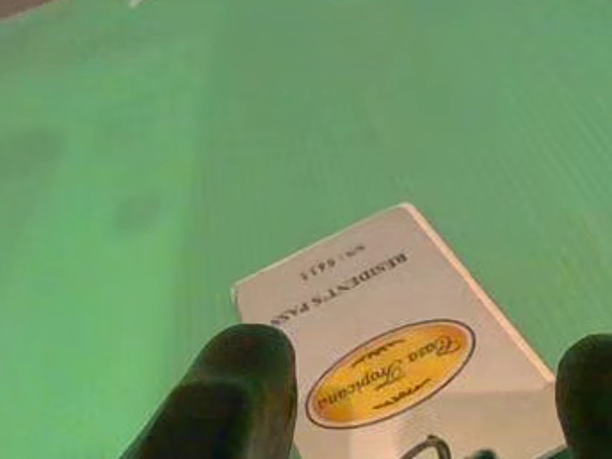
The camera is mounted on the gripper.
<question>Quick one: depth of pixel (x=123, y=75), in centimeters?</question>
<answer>33.9 centimeters, roughly.</answer>
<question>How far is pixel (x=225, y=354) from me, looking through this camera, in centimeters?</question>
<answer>Its depth is about 9.4 centimeters.</answer>
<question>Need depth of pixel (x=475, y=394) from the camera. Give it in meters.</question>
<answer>Its depth is about 0.144 meters.</answer>
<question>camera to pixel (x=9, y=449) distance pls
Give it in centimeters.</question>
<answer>20.4 centimeters, roughly.</answer>
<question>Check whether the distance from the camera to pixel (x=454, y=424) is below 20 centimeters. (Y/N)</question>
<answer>Y</answer>
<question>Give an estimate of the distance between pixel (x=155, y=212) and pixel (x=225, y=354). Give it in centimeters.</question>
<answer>Around 17.1 centimeters.</answer>
